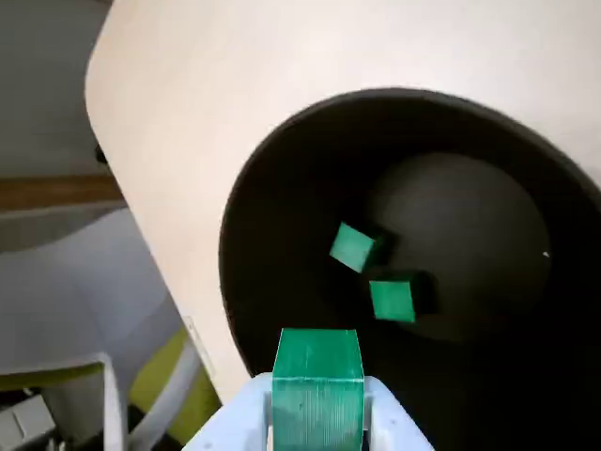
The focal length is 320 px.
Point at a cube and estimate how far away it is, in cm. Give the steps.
Pixel: (317, 383)
Edges: (271, 389), (363, 389)
Size in pixels = 363 - 271 = 92 px
Physical size ~ 2.2 cm
Distance = focal length * physical size / size in pixels = 320 * 2.2 / 92 = 7.7 cm
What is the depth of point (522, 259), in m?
0.145
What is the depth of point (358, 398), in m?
0.079
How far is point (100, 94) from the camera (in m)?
0.285
